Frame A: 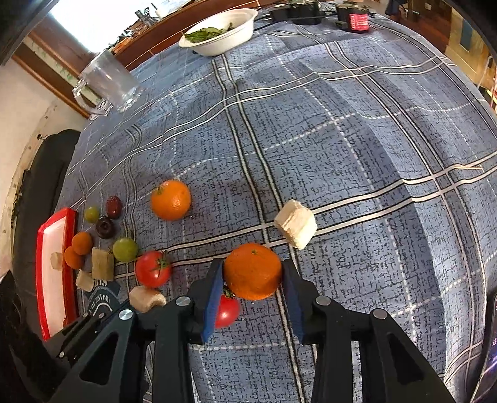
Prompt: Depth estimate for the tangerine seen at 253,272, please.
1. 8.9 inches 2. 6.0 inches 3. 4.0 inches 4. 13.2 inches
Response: 3

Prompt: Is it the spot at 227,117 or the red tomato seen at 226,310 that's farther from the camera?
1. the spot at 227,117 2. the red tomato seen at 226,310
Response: 1

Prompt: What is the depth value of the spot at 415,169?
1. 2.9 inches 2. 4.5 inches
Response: 2

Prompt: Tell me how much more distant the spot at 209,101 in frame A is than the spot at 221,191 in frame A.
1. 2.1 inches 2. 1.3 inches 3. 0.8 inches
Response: 1

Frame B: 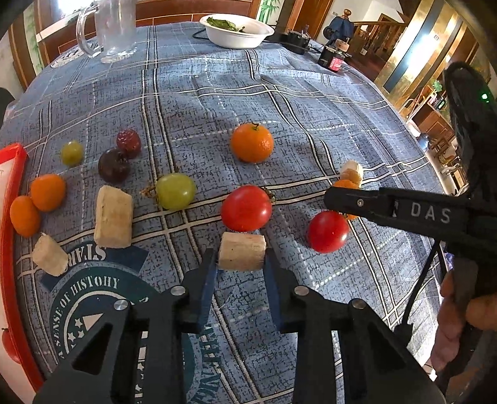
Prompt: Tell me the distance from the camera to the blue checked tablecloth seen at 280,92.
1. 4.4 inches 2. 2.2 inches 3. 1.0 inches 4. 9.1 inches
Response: 4

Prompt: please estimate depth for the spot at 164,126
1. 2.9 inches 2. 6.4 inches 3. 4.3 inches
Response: 2

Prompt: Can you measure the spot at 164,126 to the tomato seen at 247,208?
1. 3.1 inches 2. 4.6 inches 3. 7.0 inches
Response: 2

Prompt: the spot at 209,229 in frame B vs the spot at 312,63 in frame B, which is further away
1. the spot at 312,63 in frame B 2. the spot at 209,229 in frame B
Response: 1

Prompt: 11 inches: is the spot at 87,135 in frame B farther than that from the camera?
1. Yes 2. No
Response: 2

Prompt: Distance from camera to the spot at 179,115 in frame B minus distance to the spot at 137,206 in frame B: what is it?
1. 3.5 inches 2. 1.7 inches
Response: 2

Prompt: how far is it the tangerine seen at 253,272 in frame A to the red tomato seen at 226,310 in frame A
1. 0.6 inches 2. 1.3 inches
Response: 2

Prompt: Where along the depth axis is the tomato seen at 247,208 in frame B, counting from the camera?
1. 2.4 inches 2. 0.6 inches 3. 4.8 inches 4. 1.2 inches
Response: 3

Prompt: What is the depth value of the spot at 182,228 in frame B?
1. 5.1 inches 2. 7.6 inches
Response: 1

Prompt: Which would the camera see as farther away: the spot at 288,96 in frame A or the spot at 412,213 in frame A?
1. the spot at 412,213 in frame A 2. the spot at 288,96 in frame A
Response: 2

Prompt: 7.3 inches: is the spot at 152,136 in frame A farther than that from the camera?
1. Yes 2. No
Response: 1

